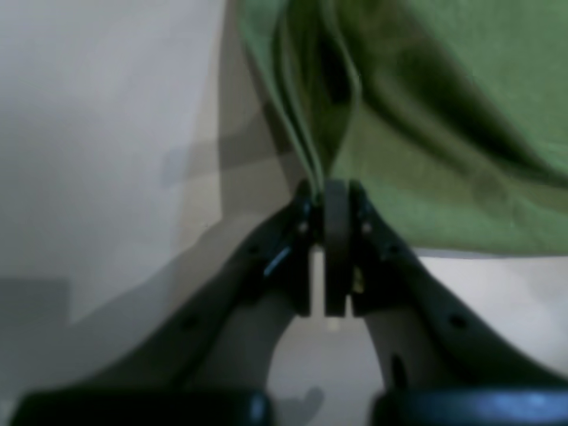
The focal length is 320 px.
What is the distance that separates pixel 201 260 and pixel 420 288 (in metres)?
0.093

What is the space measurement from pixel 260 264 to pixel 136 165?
0.079 m

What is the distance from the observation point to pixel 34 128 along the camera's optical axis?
0.412 ft

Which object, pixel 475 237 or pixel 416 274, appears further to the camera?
pixel 475 237

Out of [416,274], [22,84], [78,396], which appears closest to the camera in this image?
[78,396]

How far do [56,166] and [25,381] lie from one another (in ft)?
0.257

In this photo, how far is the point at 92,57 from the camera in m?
0.128

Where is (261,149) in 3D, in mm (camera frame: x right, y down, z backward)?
(-9, -27, -138)

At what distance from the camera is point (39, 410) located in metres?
0.042

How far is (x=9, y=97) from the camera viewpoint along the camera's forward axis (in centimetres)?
12.3

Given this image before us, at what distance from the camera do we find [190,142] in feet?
0.443

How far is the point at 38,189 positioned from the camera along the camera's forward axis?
12.7 centimetres

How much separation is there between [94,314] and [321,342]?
0.300ft

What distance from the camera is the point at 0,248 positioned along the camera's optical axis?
125mm

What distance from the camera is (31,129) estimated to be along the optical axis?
0.411 ft

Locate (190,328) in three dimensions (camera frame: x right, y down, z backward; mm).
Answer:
(-17, 22, -63)

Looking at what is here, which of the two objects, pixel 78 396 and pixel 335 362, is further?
pixel 335 362
